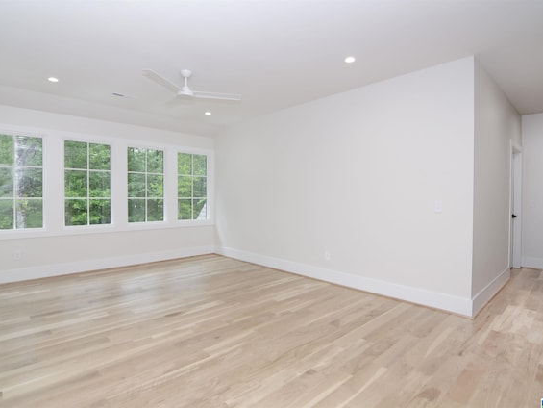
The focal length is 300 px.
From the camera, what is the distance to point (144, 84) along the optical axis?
390 centimetres

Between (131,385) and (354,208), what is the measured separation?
3303 mm

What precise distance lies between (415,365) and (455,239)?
1.63 m

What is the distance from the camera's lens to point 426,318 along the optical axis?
3219mm

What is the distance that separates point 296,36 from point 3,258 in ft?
16.2

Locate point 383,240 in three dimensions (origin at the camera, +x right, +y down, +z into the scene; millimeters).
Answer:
(1434, 461, 3980)

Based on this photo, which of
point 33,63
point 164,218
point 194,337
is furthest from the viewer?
point 164,218

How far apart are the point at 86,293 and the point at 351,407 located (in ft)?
11.7

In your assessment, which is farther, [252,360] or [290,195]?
[290,195]

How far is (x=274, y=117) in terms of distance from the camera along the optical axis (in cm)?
536

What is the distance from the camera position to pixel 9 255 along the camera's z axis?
14.1ft

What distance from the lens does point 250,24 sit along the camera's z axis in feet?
8.53

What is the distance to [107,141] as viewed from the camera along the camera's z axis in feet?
17.3

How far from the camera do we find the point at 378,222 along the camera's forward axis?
404 cm

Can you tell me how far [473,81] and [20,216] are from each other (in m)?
6.21

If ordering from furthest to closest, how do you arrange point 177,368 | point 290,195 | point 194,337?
point 290,195
point 194,337
point 177,368

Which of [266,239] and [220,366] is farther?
[266,239]

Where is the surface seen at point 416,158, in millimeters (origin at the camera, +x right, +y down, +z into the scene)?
(1703, -539, 3676)

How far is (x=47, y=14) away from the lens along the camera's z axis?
2.41 metres

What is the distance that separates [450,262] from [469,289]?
31cm

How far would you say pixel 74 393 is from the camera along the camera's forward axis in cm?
190

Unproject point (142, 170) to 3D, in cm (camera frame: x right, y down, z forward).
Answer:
(-249, -64, 577)

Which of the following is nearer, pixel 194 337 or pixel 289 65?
pixel 194 337
